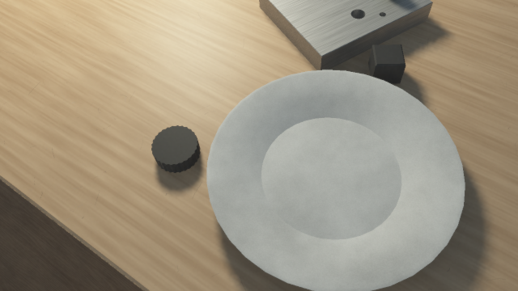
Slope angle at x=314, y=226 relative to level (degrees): 0 degrees
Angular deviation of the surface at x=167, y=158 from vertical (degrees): 89 degrees
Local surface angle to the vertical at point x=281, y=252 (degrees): 70 degrees
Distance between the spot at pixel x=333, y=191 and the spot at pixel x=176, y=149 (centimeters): 13.1 centimetres
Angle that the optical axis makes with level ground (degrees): 57 degrees
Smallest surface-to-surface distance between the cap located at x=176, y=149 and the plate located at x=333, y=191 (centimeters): 1.4 centimetres
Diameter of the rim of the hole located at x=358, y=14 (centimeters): 1.4 centimetres
